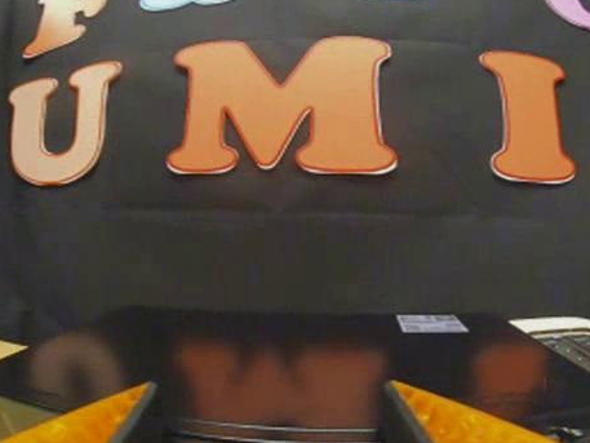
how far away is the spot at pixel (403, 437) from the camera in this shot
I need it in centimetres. 11.6 centimetres.
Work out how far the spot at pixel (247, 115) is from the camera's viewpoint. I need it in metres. 0.800 metres.
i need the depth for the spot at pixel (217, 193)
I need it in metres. 0.813 metres.
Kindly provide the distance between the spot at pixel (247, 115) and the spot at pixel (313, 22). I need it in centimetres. 27.0 centimetres.
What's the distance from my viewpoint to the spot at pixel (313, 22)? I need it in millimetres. 786 millimetres.
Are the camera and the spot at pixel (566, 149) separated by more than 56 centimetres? Yes.
